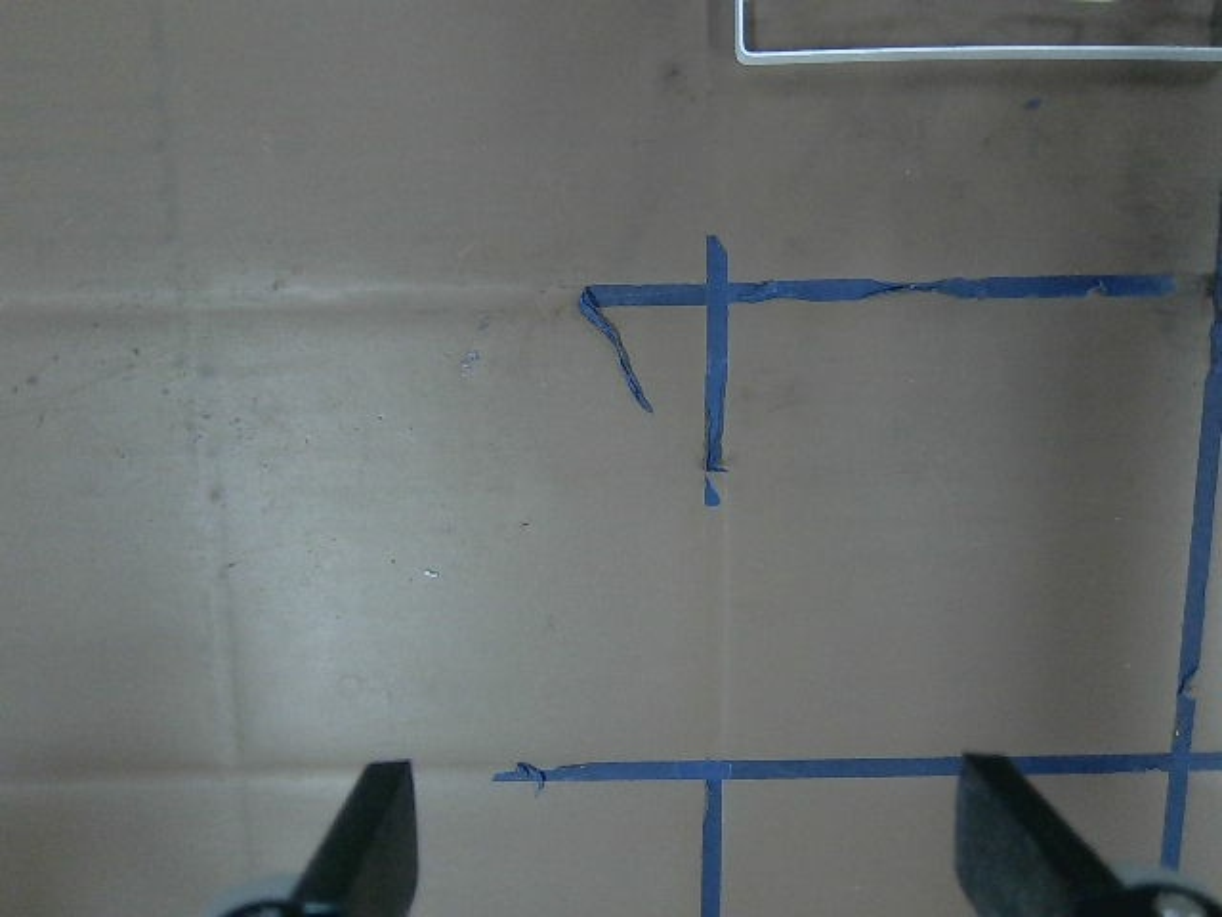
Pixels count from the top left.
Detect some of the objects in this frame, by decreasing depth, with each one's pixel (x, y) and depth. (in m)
- blue tape strip: [711, 860], 0.463 m
- blue tape strip: [1106, 763], 0.456 m
- blue tape strip: [608, 295], 0.418 m
- blue tape strip: [1051, 285], 0.417 m
- blue tape strip: [716, 258], 0.415 m

